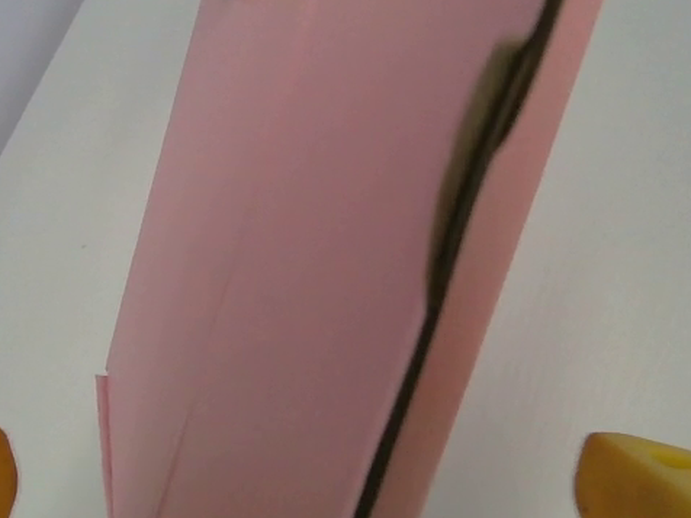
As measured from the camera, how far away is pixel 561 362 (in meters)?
0.219

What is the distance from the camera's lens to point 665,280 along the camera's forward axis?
20.8 cm

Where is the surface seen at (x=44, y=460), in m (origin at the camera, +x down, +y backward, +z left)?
(0.117, -0.316, 0.174)

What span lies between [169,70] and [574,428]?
1.109 feet

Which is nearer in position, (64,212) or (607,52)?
(607,52)

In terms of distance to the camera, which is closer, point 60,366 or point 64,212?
point 60,366

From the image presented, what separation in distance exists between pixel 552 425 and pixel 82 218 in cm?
31.9

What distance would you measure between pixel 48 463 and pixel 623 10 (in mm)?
373

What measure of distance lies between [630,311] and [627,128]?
0.076 metres

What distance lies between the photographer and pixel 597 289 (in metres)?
0.221

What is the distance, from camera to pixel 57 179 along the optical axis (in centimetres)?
40.9

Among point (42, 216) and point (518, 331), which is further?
point (42, 216)

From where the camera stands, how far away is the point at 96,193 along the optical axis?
1.252ft

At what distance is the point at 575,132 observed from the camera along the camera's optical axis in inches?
9.76

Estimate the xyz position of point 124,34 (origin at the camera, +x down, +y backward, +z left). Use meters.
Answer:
(-0.180, -0.438, 0.177)

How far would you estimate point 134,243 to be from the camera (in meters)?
0.348

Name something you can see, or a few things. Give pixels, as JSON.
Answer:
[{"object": "pink box", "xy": [315, 277]}]

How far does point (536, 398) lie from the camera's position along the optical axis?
21.8 centimetres
